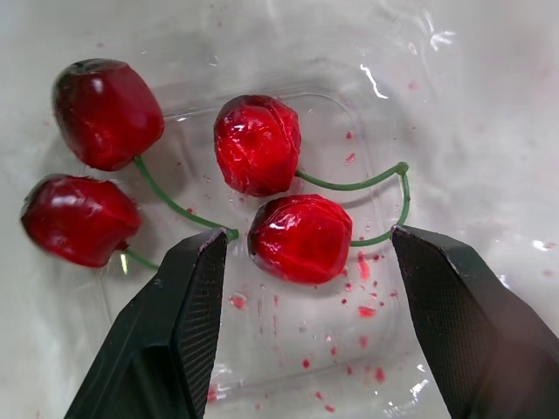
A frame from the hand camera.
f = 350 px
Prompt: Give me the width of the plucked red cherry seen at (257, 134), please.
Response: 2.7 centimeters wide.

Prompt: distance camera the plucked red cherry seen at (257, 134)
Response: Roughly 10.3 centimeters from the viewpoint.

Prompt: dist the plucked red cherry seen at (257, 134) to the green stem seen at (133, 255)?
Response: I'd say 6.1 centimeters.

